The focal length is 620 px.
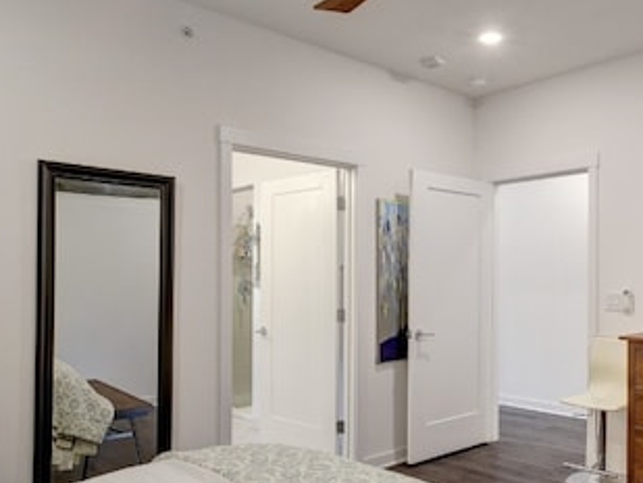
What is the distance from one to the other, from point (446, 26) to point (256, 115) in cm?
123

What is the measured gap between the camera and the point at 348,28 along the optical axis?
371 cm

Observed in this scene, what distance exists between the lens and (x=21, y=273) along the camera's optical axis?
10.0ft

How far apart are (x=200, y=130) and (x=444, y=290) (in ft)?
6.66

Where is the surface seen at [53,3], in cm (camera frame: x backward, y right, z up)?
(-315, -120, 110)

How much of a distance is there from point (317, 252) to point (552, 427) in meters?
2.66

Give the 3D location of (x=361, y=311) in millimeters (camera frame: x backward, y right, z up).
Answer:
(-4204, 288, -468)

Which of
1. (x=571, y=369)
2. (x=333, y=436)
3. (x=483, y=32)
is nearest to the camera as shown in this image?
(x=483, y=32)

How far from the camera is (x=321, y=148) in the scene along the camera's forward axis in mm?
4019

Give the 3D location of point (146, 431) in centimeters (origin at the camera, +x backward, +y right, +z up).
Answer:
(-334, -84, -96)

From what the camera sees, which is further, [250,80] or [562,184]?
[562,184]

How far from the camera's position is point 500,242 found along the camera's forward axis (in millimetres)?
6512

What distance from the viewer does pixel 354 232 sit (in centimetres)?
421

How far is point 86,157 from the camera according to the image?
10.5 feet

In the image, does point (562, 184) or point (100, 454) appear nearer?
point (100, 454)

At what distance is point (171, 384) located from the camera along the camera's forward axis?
3.39 m

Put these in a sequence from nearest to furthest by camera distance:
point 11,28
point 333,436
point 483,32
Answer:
point 11,28 → point 483,32 → point 333,436

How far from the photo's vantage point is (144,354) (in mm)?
3328

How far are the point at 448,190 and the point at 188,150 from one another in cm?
191

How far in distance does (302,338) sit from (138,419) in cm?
152

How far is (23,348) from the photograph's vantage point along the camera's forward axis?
3.05 m

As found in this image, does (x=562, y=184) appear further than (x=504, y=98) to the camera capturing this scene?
Yes

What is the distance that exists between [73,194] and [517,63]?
2.83m
